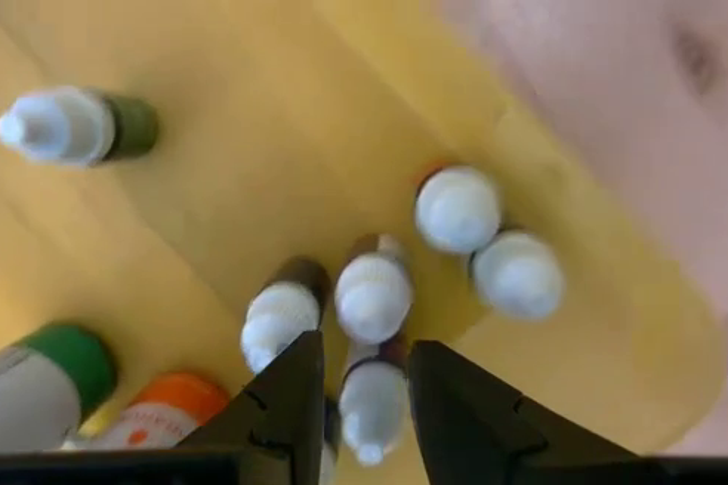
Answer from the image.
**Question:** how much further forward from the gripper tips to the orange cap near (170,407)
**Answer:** About 2.5 cm, forward only.

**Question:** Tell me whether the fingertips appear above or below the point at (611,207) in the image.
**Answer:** The fingertips appear below the point at (611,207) in the image.

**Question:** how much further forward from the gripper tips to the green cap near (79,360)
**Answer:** About 3.7 cm, forward only.

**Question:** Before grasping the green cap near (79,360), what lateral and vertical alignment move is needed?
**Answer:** Move the gripper 9.0 cm left and 2.4 cm down.

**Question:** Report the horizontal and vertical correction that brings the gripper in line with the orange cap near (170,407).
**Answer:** Just 5.8 cm left and 3.3 cm down.

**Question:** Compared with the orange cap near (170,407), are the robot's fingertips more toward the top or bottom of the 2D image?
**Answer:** The robot's fingertips are nearer the top of the 2D image than the orange cap near (170,407).

